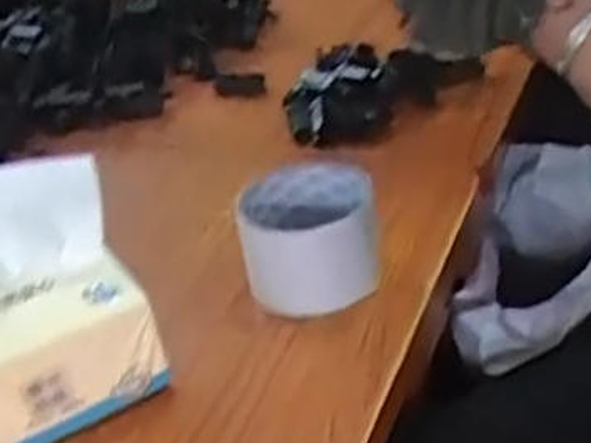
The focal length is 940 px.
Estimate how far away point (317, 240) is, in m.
0.567
